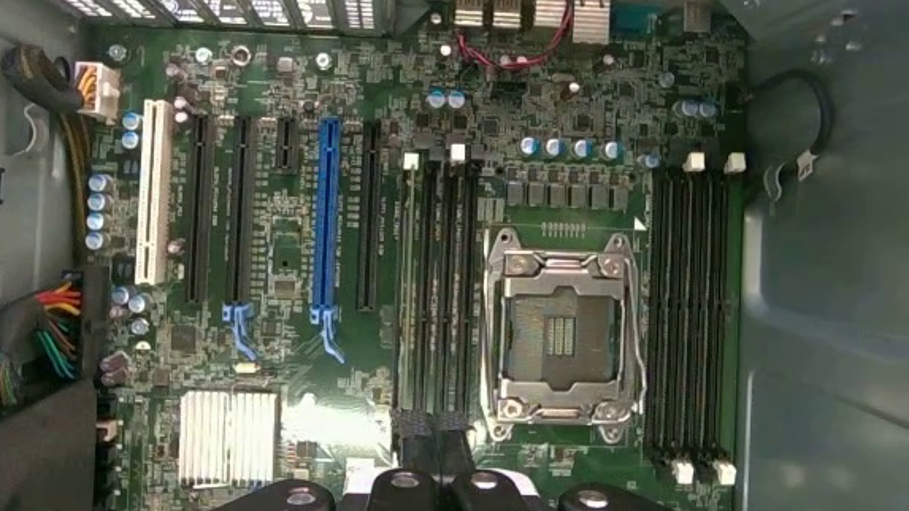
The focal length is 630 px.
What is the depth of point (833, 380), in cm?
24.9
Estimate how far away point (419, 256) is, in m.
0.304
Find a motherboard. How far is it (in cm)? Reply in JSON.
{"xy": [332, 221], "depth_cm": 29.7}
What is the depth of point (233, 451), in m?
0.292
